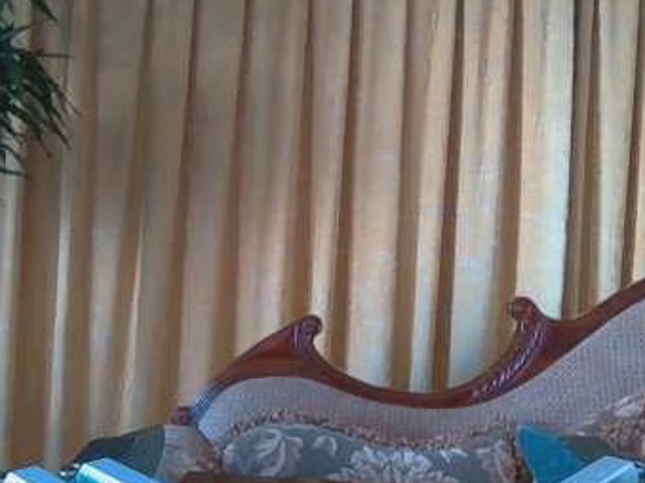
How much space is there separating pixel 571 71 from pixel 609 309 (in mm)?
902

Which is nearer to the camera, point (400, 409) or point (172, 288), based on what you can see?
point (400, 409)

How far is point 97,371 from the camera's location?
2.512 m

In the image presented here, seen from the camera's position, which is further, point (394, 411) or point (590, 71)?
point (590, 71)

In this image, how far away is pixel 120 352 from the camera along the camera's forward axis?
2.520 m

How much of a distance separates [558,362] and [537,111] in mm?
932

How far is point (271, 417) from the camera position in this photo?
175.0cm

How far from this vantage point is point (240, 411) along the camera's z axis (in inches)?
72.85

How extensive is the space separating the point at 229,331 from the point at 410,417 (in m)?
0.840

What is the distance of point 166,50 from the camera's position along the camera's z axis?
253.4cm

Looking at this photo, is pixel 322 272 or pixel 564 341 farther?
pixel 322 272

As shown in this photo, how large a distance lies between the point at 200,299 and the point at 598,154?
142.1 centimetres

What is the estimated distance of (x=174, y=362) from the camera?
2.517m

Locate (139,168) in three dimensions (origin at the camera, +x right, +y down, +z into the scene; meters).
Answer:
(-0.616, -0.246, 2.524)

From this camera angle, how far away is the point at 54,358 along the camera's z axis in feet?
8.116

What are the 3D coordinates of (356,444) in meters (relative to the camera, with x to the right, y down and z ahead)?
(0.079, 0.468, 1.716)

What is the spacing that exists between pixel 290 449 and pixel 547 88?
1.515 metres

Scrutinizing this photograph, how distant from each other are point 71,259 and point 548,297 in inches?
62.30

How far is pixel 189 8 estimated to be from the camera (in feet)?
8.326

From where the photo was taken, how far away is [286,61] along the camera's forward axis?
253.4 cm

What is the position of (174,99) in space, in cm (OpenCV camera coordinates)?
(-50.0, -47.7, 253.0)
